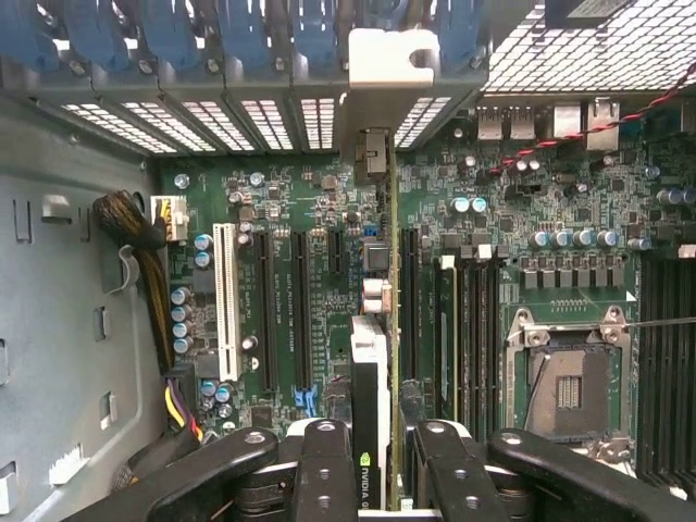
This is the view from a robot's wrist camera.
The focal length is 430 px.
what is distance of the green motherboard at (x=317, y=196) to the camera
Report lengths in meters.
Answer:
From where the picture was taken, the green motherboard at (x=317, y=196) is about 0.24 m away.
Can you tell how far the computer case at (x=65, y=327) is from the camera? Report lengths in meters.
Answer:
The estimated depth of the computer case at (x=65, y=327) from the camera is 0.16 m.
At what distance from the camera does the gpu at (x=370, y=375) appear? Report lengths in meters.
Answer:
The range from the camera to the gpu at (x=370, y=375) is 0.13 m.
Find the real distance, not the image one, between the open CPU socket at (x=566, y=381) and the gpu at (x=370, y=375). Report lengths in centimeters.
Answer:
The gpu at (x=370, y=375) lies at a distance from the open CPU socket at (x=566, y=381) of about 18 cm.
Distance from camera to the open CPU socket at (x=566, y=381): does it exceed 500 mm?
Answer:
No
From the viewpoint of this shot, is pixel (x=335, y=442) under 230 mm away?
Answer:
Yes
